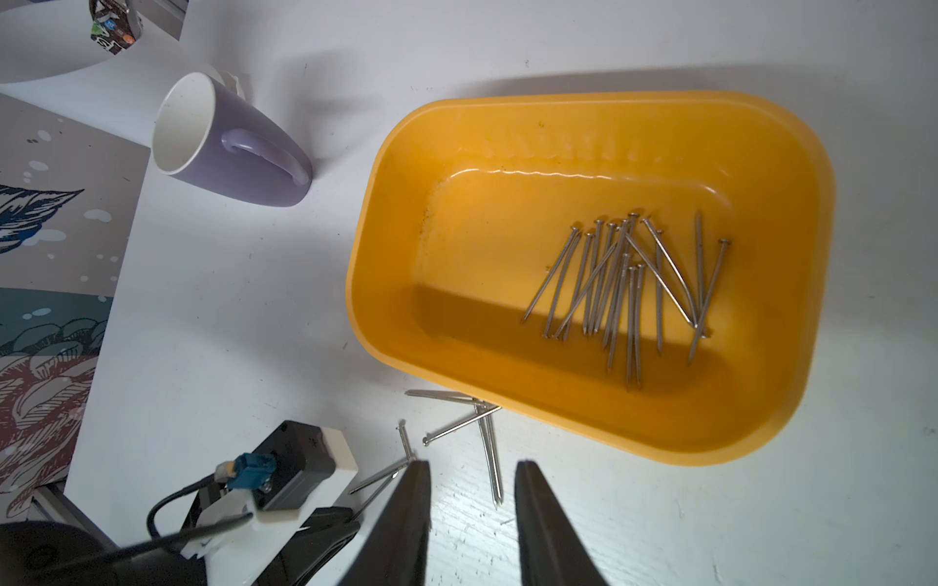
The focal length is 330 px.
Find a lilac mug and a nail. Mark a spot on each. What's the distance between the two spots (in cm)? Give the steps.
Lilac mug: at (223, 149), depth ≈ 25.2 cm
Nail: at (574, 228), depth ≈ 23.2 cm
Gap in the image plane ≈ 27.0 cm
Depth gap = 25.2 − 23.2 = 2.0 cm
Total distance = √(gap in the image plane² + depth gap²) = √(27.0² + 2.0²) = 27.1 cm
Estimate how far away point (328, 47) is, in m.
0.358
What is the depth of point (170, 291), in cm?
40.8
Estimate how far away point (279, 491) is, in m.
0.162
